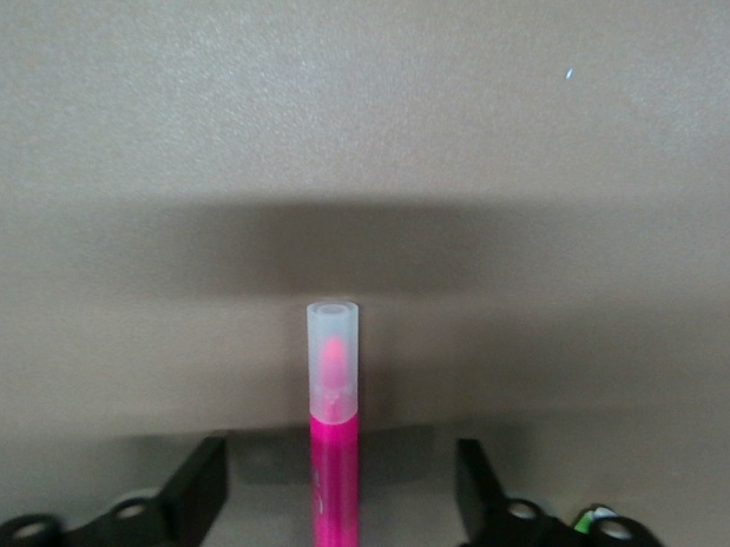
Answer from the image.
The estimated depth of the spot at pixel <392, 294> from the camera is 0.146 m.
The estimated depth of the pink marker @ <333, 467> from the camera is 0.147 m.
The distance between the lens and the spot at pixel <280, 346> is 0.147 m.
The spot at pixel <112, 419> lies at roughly 0.147 m from the camera.
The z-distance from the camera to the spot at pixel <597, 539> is 0.095 m.
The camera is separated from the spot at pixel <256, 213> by 0.137 m.
